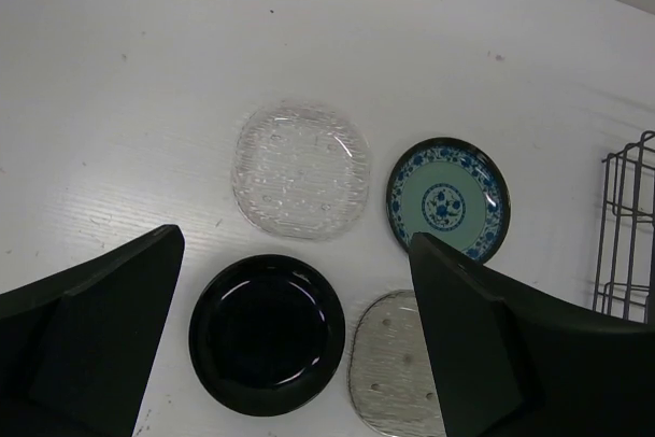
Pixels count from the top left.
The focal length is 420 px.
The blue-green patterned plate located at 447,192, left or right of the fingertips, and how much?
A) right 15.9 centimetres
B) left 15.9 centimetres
A
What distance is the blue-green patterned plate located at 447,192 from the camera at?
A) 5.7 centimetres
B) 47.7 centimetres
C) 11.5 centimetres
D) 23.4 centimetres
B
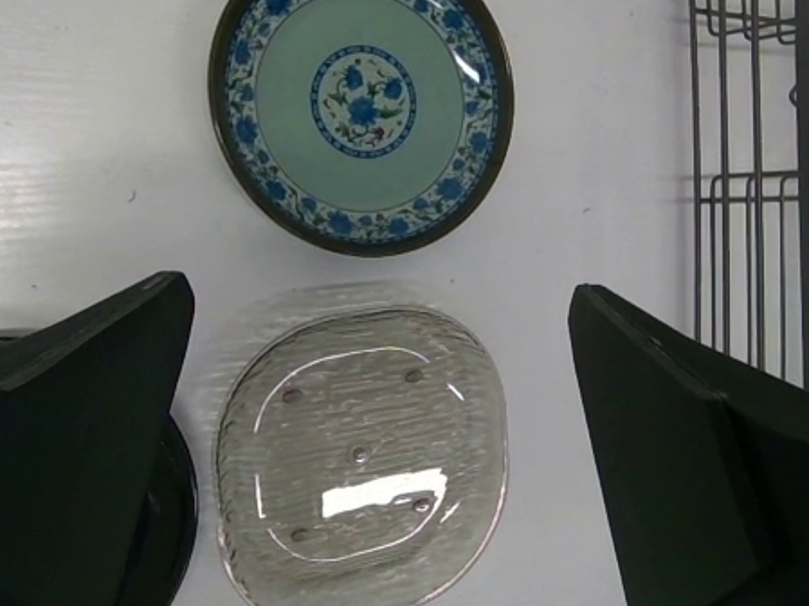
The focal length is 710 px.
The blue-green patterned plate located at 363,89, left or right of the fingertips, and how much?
Left 1.6 centimetres.
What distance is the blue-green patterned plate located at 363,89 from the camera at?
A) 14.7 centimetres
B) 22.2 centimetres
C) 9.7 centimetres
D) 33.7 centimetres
D
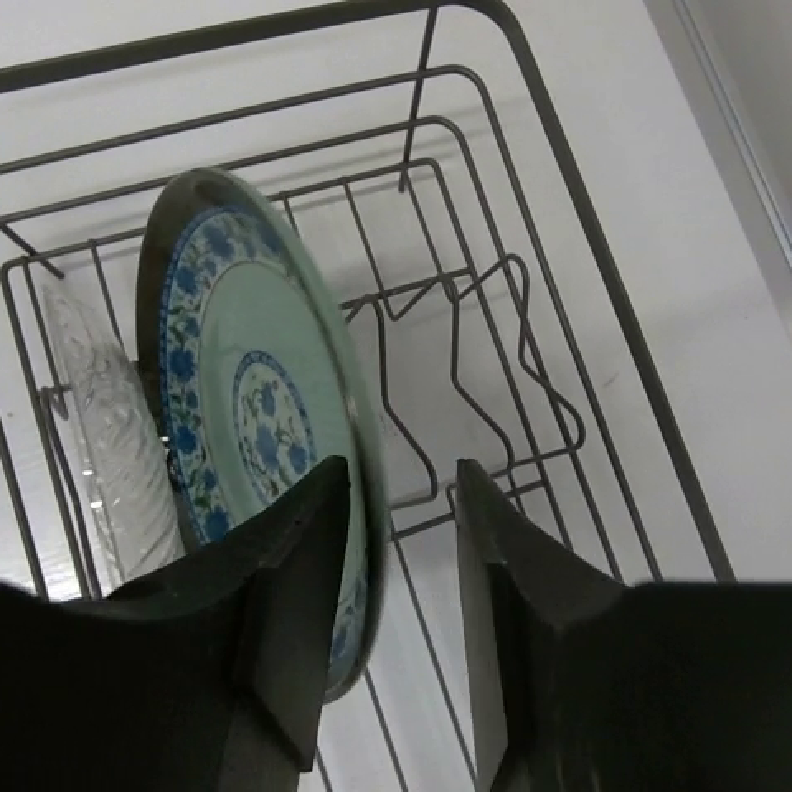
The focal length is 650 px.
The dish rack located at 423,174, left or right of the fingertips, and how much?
Right 0.3 centimetres.
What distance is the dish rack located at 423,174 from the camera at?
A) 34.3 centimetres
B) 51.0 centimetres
A
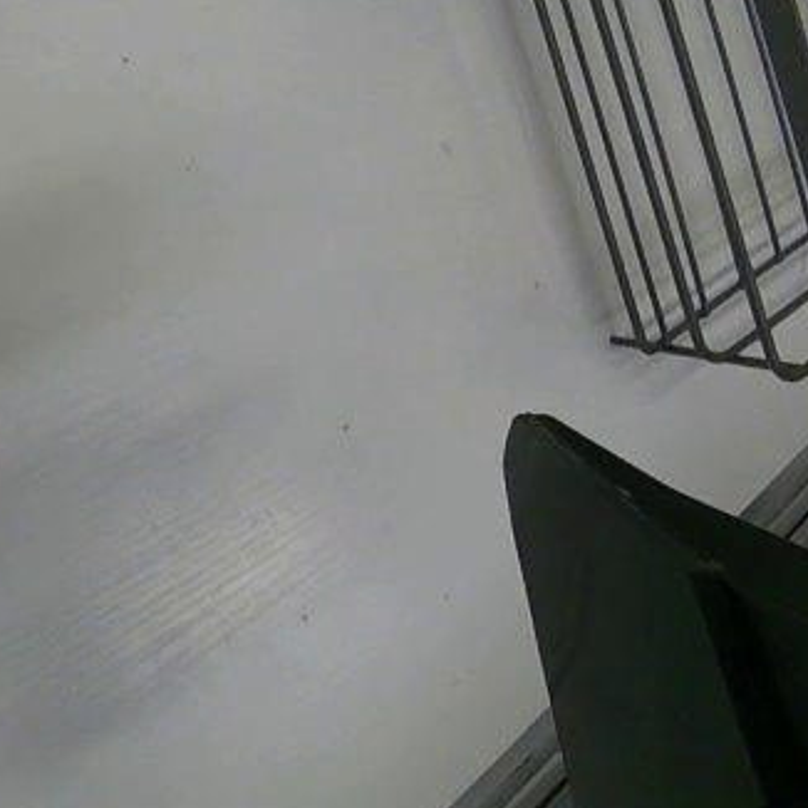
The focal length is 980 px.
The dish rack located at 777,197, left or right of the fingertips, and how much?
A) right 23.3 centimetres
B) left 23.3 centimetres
A
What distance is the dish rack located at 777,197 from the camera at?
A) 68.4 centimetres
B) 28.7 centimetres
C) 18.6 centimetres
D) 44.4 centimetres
D
